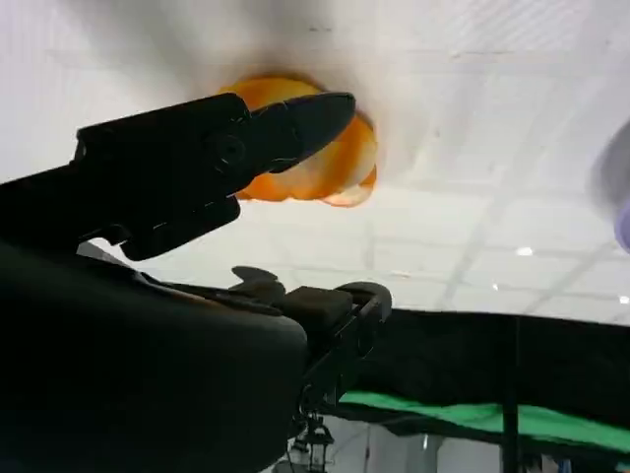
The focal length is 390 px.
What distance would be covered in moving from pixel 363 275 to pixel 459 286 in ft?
0.318

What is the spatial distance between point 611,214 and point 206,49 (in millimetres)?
255

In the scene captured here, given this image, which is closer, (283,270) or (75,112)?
(75,112)

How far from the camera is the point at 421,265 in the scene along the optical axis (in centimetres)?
36.3

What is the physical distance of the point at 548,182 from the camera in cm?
22.2

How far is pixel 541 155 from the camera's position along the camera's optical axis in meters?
0.204

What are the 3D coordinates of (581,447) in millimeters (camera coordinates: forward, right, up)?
(813, 566, -443)

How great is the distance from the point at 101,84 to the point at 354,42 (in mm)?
150

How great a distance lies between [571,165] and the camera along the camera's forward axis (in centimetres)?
20.6

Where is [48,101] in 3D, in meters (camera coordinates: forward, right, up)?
(0.242, -0.169, 0.088)

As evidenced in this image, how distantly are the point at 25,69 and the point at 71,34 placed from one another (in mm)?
53

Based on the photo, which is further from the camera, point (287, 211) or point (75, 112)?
point (287, 211)

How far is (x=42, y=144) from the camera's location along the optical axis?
11.46 inches

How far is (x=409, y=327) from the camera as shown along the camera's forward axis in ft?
2.325

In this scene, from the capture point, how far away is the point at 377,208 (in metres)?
0.286

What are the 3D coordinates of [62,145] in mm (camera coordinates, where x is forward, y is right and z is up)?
(287, -190, 71)

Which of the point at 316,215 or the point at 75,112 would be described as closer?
the point at 75,112

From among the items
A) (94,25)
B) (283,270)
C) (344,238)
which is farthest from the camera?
(283,270)

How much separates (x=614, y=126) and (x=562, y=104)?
29 mm

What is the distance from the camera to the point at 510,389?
659mm

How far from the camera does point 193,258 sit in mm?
458

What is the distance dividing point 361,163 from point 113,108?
0.159 meters

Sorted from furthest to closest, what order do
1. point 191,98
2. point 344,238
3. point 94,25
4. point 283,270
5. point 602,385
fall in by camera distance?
point 602,385 → point 283,270 → point 344,238 → point 191,98 → point 94,25
